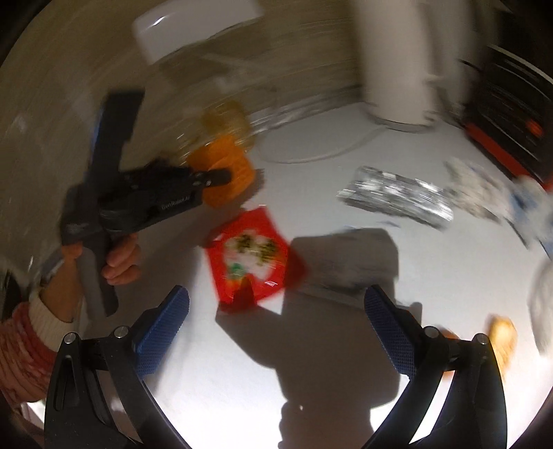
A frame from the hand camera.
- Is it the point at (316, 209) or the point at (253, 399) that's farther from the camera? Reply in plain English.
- The farther one is the point at (316, 209).
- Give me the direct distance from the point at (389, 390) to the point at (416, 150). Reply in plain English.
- roughly 30.0 centimetres
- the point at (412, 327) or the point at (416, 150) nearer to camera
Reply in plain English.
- That would be the point at (412, 327).
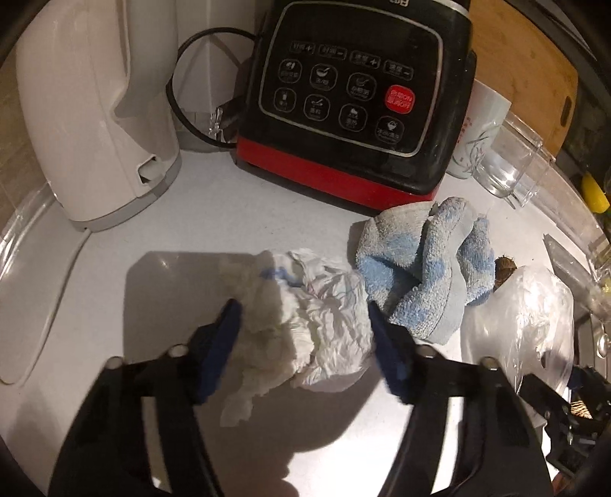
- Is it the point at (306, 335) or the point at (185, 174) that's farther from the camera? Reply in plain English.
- The farther one is the point at (185, 174).
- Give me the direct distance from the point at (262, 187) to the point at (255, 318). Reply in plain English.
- roughly 12.4 centimetres
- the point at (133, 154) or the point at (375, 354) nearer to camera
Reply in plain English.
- That would be the point at (375, 354).
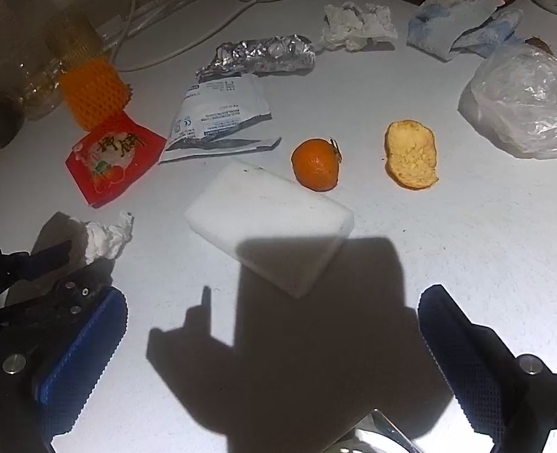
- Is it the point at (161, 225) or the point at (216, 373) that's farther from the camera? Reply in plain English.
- The farther one is the point at (161, 225).
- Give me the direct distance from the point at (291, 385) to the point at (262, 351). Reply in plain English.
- roughly 2.7 centimetres
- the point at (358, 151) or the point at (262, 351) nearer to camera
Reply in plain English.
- That would be the point at (262, 351).
